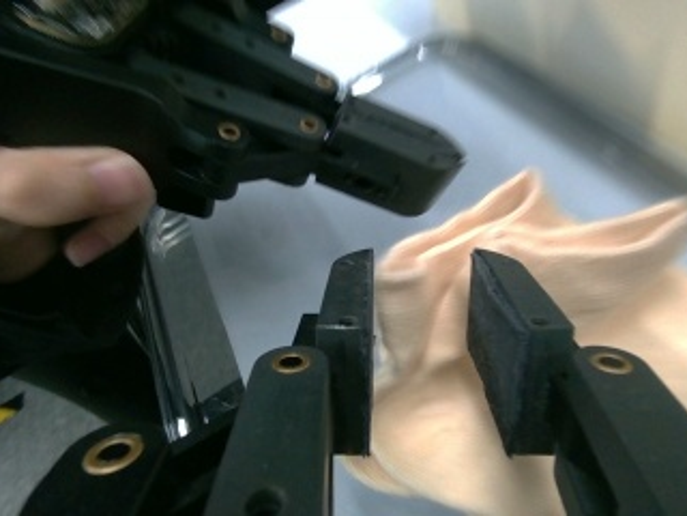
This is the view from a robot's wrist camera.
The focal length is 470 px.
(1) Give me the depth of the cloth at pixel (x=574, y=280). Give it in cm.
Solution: About 9.4cm.
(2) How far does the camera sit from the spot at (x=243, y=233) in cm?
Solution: About 21.8cm.
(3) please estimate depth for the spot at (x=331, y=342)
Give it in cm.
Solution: About 7.0cm.
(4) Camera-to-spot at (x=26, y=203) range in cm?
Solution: About 11.3cm.
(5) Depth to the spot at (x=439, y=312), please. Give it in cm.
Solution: About 9.5cm.
